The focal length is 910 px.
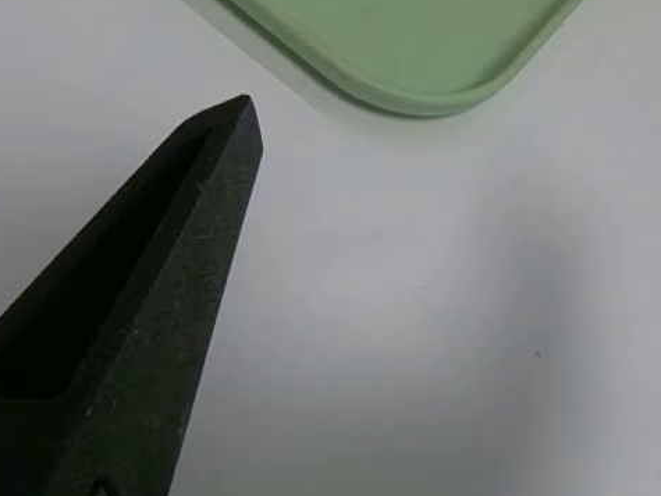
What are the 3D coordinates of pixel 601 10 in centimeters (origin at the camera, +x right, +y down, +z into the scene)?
(8.4, -7.4, 26.8)

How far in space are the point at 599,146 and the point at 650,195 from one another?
2.0 centimetres

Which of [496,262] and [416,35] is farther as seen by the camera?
[416,35]

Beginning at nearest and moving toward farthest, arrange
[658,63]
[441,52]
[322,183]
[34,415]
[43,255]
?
[34,415] → [43,255] → [322,183] → [441,52] → [658,63]

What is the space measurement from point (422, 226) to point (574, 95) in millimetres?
67

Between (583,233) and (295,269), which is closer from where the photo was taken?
(295,269)

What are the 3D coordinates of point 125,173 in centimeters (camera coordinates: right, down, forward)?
(-4.3, -1.7, 21.0)

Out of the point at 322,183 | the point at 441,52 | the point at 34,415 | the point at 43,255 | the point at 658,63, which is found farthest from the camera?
the point at 658,63

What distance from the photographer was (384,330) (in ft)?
0.685

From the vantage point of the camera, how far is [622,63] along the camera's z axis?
261mm

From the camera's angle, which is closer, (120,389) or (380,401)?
(120,389)

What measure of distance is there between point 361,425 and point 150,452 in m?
0.111

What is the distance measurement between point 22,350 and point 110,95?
142 mm

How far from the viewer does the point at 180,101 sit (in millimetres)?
220

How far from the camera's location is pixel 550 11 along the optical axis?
0.260 meters

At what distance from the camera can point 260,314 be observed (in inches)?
8.03

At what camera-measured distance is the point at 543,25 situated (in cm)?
25.4

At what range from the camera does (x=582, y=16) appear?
10.43 inches

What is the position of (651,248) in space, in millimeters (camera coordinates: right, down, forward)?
(87, 1, 235)

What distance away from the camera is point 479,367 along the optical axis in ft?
0.690

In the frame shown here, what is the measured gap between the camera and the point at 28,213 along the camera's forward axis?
202 millimetres

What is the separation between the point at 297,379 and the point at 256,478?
2.1 cm

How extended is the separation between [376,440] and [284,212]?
0.183 feet
